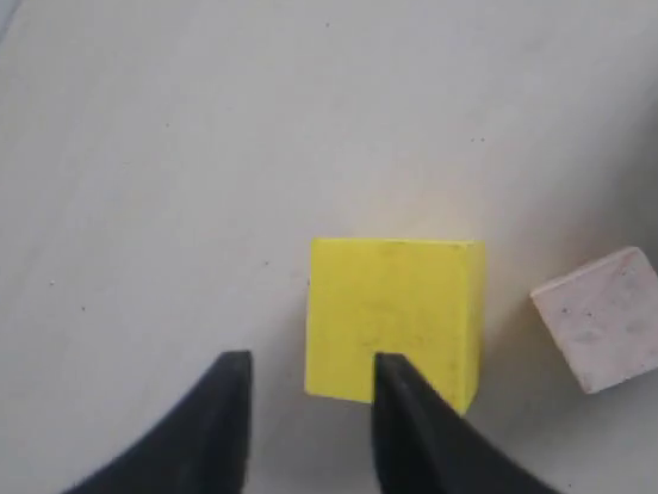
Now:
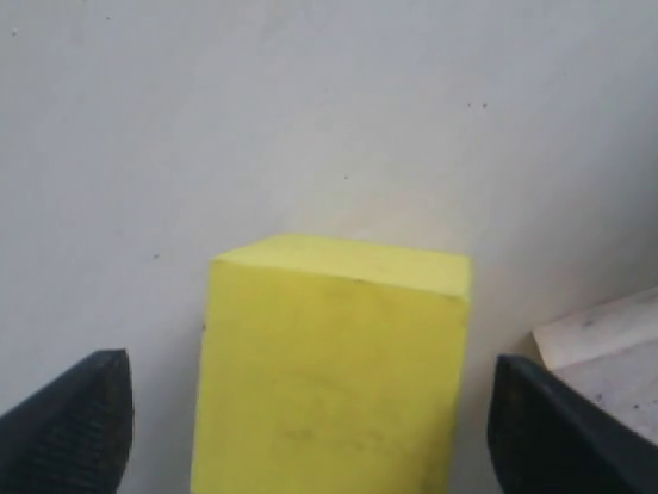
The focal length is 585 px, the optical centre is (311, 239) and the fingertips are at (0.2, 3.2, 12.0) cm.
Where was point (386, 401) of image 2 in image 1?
[423, 315]
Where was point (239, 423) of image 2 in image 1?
[333, 339]
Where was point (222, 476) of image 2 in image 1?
[325, 377]
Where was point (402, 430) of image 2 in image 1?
[434, 332]
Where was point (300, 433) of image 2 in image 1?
[372, 342]
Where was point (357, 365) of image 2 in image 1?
[404, 295]
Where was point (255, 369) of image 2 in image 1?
[341, 303]
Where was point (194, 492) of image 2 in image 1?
[307, 390]
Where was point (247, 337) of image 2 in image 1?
[335, 283]
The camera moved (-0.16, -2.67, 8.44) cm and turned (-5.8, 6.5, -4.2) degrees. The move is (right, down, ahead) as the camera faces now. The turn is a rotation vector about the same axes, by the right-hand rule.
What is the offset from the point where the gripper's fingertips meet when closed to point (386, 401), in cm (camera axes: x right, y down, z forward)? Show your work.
Same point in image 1: (423, 315)
Lens distortion: small
Corrected for the turn = (423, 315) rotated by (5.8, -6.5, 4.2) degrees = (351, 260)
Disparity in y = 260 - 401 = -141 px
Pixels from centre = 260 - 239 = 21 px
Depth = (focal length · move down - pixels from centre · move ahead) / disparity = (585 · (-2.67) - 21 · 8.44) / (-141) = (-1561.95 - 177.24) / (-141) = -1739.19 / (-141) = 12.3 cm
Right of the camera = (x - centre x) · depth / focal length = (386 - 311) · 12.3 / 585 = 1.6 cm
Down from the camera = (y - centre y) · depth / focal length = (401 - 239) · 12.3 / 585 = 3.4 cm
From the fingertips = (right, down, depth) - fingertips = (1.6, 3.4, 12.3) - (0.2, 3.2, 12.0) = (1.4, 0.2, 0.3) cm
Would closing now pinch that exact spot? yes
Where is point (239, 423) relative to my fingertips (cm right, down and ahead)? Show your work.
Same point in image 1: (333, 339)
Lens distortion: small
Corrected for the turn = (333, 339) rotated by (5.8, -6.5, 4.2) degrees = (262, 278)
Disparity in y = 278 - 423 = -145 px
Pixels from centre = 278 - 239 = 39 px
Depth = (focal length · move down - pixels from centre · move ahead) / disparity = (585 · (-2.67) - 39 · 8.44) / (-145) = (-1561.95 - 329.16) / (-145) = -1891.11 / (-145) = 13.0 cm
Right of the camera = (x - centre x) · depth / focal length = (239 - 311) · 13.0 / 585 = -1.6 cm
Down from the camera = (y - centre y) · depth / focal length = (423 - 239) · 13.0 / 585 = 4.1 cm
From the fingertips = (right, down, depth) - fingertips = (-1.6, 4.1, 13.0) - (0.2, 3.2, 12.0) = (-1.8, 0.9, 1.0) cm
Would closing now pinch that exact spot? maybe
